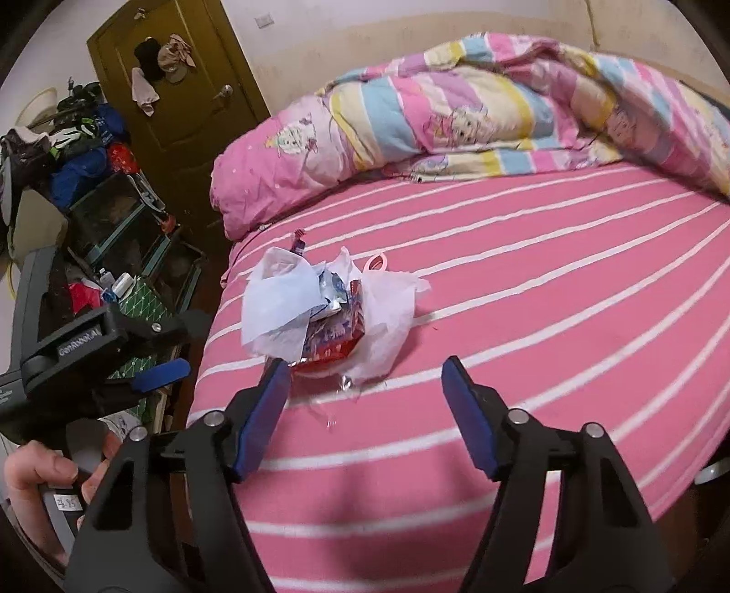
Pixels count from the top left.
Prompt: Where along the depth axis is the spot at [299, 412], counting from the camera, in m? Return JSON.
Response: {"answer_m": 0.257}

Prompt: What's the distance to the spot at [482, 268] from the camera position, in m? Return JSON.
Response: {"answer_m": 0.326}

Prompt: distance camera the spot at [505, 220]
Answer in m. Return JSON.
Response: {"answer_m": 0.374}

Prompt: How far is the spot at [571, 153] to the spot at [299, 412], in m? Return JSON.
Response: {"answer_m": 0.675}

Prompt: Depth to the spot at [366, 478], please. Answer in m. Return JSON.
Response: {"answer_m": 0.198}

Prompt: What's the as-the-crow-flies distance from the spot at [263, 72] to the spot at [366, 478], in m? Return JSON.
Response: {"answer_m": 1.738}

